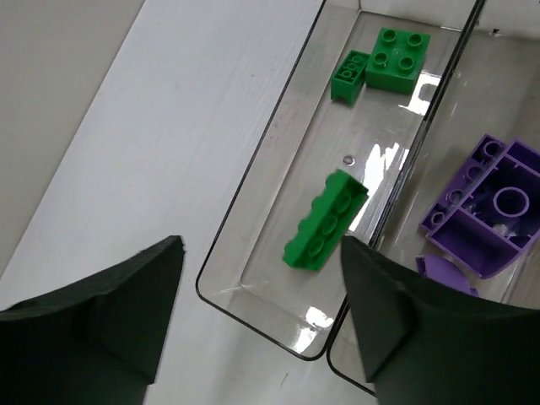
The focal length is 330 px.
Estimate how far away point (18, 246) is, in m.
0.306
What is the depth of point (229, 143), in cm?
25.9
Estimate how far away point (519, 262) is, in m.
0.188
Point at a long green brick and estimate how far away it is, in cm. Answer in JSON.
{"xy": [325, 221], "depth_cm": 20.4}
